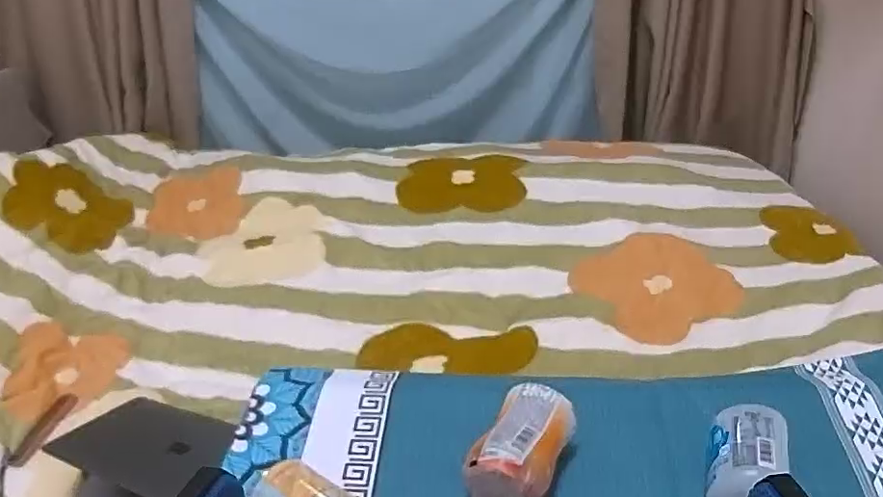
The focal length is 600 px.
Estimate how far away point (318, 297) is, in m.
0.924
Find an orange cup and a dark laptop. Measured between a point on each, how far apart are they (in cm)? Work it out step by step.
Orange cup: at (519, 447), depth: about 38.4 cm
Dark laptop: at (139, 457), depth: about 56.8 cm
Difference in the image plane: about 42.8 cm
Depth difference = 56.8 - 38.4 = 18.4 cm
Total distance = sqrt(difference in the image plane^2 + depth difference^2) = sqrt(42.8^2 + 18.4^2) = 46.6 cm
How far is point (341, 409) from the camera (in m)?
0.485
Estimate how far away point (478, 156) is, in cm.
127.2
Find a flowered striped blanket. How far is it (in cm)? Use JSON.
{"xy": [407, 256], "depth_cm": 100.5}
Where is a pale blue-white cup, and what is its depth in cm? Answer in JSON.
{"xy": [743, 461], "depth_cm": 36.7}
